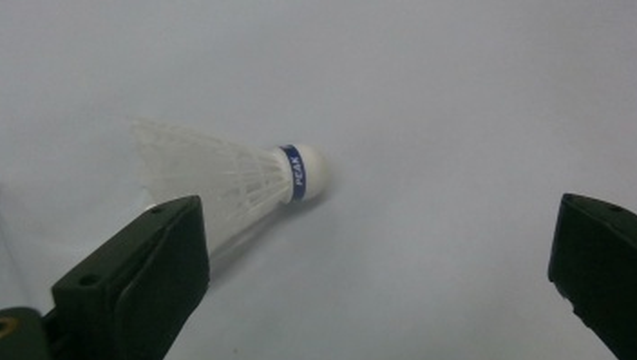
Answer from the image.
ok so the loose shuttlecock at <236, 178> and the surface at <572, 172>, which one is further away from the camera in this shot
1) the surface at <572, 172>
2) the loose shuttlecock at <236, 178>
1) the surface at <572, 172>
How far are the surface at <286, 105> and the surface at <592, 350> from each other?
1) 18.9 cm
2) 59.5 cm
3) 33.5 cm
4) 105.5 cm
1) 18.9 cm
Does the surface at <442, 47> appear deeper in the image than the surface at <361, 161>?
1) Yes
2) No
1) Yes
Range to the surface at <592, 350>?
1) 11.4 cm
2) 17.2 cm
2) 17.2 cm
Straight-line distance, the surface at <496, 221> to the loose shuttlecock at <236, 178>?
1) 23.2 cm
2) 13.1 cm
2) 13.1 cm
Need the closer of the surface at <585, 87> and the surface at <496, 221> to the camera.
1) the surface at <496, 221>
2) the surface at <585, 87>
1) the surface at <496, 221>
